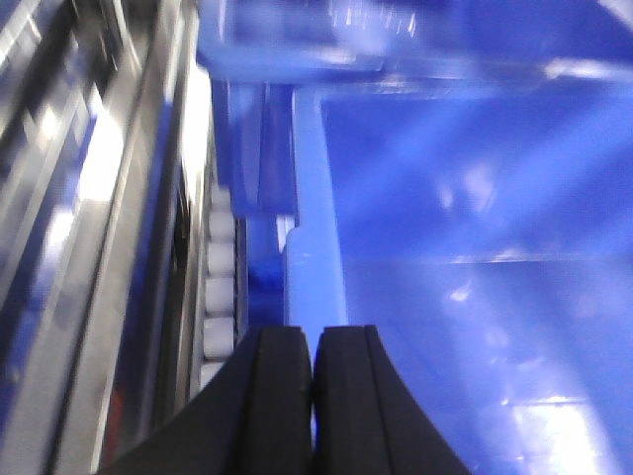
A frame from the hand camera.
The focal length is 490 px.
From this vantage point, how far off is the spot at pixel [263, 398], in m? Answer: around 0.087 metres
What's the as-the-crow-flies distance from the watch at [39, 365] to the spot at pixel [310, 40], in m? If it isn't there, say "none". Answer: none
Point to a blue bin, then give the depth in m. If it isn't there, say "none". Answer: [475, 297], 0.412 metres
